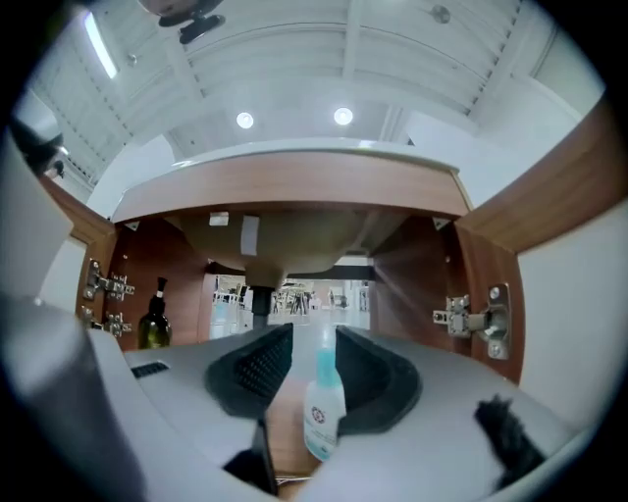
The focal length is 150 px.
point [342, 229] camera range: 213 millimetres
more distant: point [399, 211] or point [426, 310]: point [426, 310]
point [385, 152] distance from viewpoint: 136 millimetres
